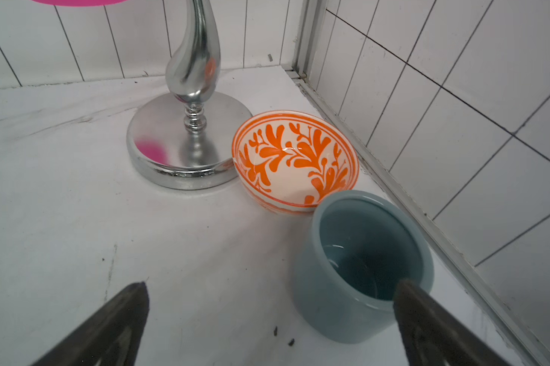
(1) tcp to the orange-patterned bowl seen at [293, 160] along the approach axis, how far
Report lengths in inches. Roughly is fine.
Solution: 7 in
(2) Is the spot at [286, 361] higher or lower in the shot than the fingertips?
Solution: lower
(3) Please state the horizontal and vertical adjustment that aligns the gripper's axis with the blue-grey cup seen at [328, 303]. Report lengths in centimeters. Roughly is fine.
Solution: right 4 cm, then down 6 cm
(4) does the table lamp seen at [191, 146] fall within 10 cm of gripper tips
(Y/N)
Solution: N
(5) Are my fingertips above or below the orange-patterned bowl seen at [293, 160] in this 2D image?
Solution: below
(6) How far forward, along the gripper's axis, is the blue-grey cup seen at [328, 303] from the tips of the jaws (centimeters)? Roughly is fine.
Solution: 4 cm
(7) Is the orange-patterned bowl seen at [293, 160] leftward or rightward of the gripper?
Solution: right
